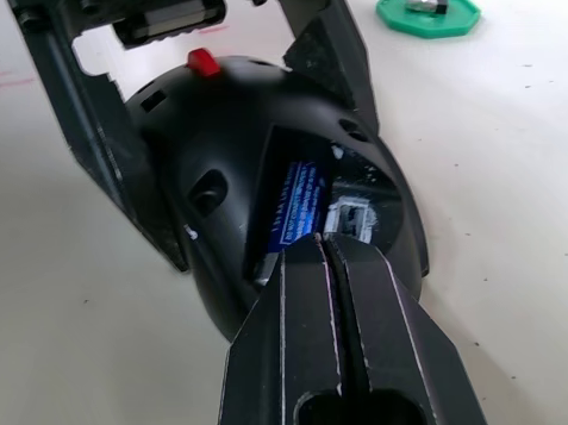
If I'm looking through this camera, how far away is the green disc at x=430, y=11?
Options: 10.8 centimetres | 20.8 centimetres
20.8 centimetres
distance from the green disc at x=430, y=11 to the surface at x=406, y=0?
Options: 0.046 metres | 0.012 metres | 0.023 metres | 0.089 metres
0.012 metres
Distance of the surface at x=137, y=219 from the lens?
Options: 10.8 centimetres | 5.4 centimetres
10.8 centimetres
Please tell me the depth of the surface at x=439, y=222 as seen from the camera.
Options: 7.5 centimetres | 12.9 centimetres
12.9 centimetres
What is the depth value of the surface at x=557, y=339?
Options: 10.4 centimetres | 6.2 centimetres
10.4 centimetres
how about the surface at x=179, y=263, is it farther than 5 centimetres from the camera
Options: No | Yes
Yes
